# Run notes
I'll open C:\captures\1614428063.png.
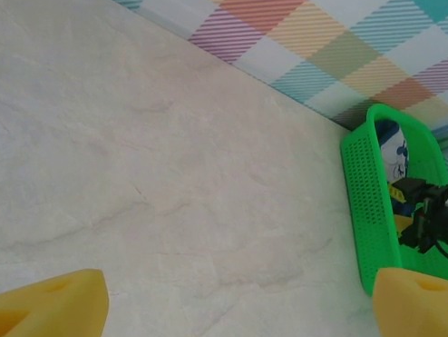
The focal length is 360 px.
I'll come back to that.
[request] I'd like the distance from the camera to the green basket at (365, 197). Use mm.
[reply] 622 millimeters.
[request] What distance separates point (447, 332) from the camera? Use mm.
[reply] 63 millimeters, roughly.
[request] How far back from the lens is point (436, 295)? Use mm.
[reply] 72 millimeters from the camera.
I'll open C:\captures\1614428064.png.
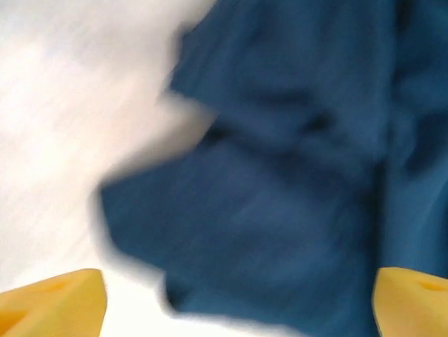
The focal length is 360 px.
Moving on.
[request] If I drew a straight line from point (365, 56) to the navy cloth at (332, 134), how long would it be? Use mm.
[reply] It's about 39 millimeters.
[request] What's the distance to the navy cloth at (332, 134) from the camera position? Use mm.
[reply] It's about 170 millimeters away.
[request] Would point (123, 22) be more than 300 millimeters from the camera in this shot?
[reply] No
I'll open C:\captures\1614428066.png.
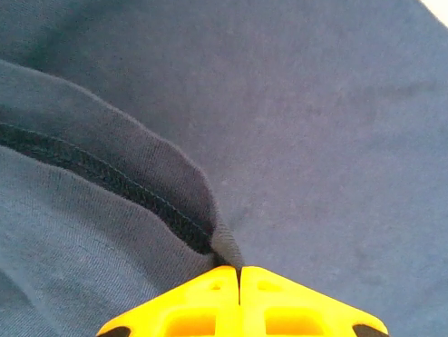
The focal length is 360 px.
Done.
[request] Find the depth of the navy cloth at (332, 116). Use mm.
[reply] Looks like 178 millimeters.
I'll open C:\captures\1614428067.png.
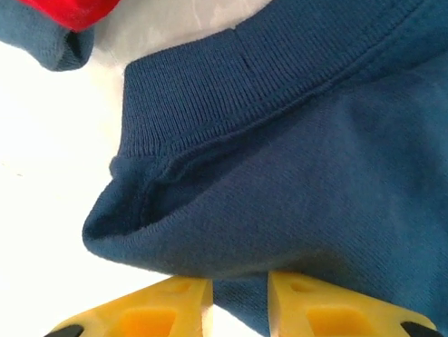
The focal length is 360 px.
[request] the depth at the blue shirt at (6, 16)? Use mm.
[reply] 68 millimeters from the camera.
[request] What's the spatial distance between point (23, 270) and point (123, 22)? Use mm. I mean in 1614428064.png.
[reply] The distance is about 118 millimeters.
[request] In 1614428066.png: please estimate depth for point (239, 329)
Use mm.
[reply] It's about 63 millimeters away.
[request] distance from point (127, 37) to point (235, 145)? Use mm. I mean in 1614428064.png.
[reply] Roughly 65 millimeters in a straight line.
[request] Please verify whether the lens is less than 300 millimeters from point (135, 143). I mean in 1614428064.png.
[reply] Yes
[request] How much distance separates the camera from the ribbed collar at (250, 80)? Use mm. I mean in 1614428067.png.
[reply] Around 82 millimeters.
